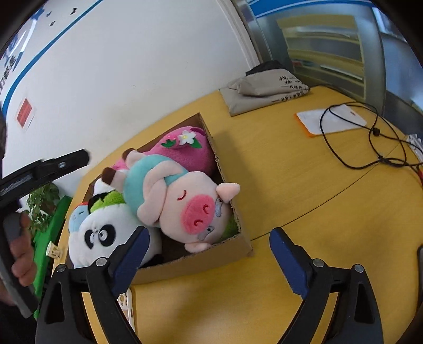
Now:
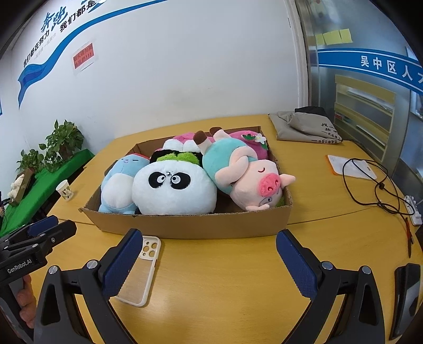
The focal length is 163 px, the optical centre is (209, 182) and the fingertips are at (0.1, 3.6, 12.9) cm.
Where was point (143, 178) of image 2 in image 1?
[82, 240]
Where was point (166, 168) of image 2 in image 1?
[94, 223]
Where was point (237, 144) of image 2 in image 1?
[149, 165]
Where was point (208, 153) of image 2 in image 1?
[124, 191]
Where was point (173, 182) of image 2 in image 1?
[101, 239]
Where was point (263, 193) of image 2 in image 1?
[189, 231]
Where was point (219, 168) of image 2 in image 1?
[137, 207]
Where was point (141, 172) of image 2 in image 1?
[79, 232]
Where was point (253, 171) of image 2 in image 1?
[172, 200]
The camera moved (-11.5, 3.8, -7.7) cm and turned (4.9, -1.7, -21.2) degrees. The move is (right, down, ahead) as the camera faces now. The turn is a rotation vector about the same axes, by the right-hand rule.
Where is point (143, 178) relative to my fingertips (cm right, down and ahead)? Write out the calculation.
Match in image 1: (82, 240)
Lens distortion: too large to triangulate
Estimated depth ≈ 27.7 cm
Right of the camera ≈ -11.9 cm
Down from the camera ≈ -0.7 cm
From the fingertips = (right, down, depth) - fingertips = (-11.9, -0.7, 27.7) - (0.1, 3.6, 12.9) = (-12.0, -4.3, 14.8) cm
Would closing now pinch that exact spot? no
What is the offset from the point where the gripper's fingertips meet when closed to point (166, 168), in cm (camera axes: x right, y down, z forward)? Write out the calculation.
Match in image 1: (94, 223)
Lens distortion: too large to triangulate
Estimated depth ≈ 28.5 cm
Right of the camera ≈ -7.8 cm
Down from the camera ≈ -2.6 cm
From the fingertips = (right, down, depth) - fingertips = (-7.8, -2.6, 28.5) - (0.1, 3.6, 12.9) = (-7.9, -6.2, 15.6) cm
Would closing now pinch that exact spot? no
